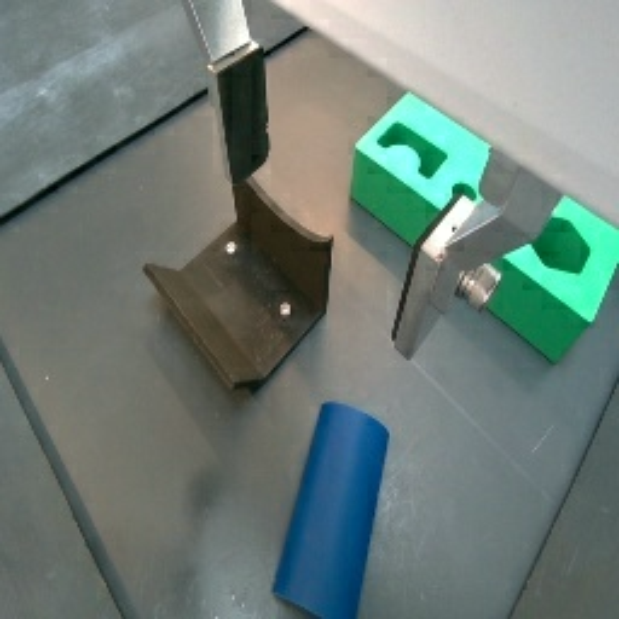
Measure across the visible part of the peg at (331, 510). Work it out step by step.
Actual span ≈ 5.2 cm
Edges: (295, 504), (374, 519)
Span in the image = √((374 - 295)² + (519 - 504)²) = 80 px
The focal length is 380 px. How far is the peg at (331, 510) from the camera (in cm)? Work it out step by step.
Distance from the camera = focal length · actual span / span in the image = 380 · 5.2 / 80 = 24.7 cm
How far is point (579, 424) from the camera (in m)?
0.300
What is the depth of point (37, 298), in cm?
34.8
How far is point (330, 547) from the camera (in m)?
0.228
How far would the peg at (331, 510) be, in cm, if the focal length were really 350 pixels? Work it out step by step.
Distance from the camera = focal length · actual span / span in the image = 350 · 5.2 / 80 = 22.8 cm
